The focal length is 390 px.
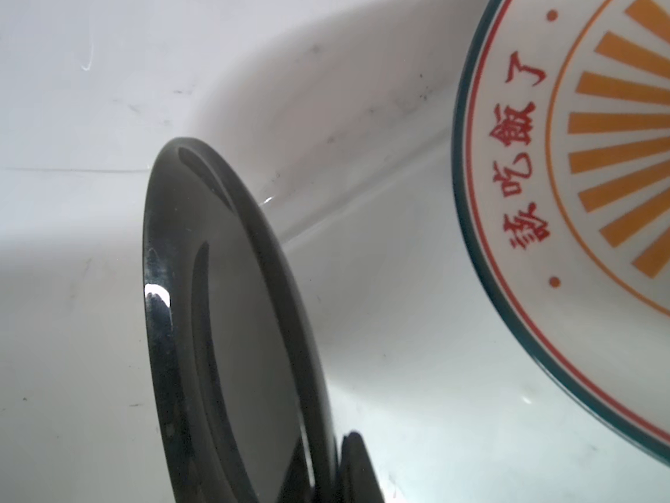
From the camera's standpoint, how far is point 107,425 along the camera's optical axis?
209 millimetres

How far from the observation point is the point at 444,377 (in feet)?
0.566

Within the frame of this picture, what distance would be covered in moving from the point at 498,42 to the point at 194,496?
7.72 inches

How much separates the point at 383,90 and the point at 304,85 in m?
0.037

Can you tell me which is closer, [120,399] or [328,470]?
[328,470]

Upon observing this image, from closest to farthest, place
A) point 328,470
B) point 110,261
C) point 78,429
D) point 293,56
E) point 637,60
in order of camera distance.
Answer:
point 328,470
point 637,60
point 293,56
point 78,429
point 110,261

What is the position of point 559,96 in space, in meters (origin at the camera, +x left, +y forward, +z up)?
(-0.074, 0.128, 0.048)

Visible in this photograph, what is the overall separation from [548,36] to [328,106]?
0.091 metres

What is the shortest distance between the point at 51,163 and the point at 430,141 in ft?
0.509

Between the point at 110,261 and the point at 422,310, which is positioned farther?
the point at 110,261

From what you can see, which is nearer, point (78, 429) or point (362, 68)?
point (362, 68)

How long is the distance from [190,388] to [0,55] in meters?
0.123

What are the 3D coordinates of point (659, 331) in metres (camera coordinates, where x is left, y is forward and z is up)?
(-0.095, 0.118, -0.022)

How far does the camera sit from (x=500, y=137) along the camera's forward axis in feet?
0.437

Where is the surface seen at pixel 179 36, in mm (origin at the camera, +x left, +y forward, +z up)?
(49, 120, 64)

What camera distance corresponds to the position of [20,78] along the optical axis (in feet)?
0.375

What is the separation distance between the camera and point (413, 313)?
0.178 m

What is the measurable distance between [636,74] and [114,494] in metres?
0.273

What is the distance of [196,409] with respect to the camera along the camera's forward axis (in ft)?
0.530

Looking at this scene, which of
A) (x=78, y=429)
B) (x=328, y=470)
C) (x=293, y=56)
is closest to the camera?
(x=328, y=470)

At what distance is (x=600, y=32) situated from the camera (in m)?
0.121

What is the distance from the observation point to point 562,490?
0.152 metres

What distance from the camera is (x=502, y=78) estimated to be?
0.131m
